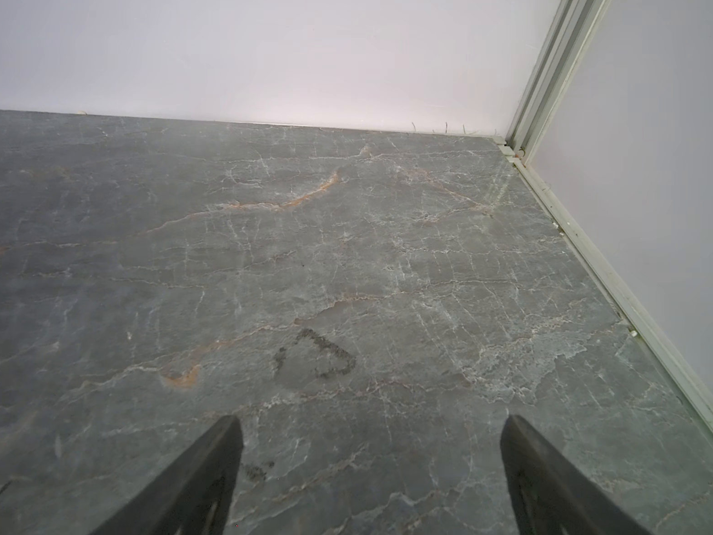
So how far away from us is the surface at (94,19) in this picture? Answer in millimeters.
335 mm
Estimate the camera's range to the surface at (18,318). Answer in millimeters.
201 mm
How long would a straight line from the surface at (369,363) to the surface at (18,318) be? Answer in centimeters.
22.0 cm
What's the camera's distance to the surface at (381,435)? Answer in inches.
6.6 in
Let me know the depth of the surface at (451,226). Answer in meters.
0.285 m
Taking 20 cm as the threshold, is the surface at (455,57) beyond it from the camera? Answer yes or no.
yes
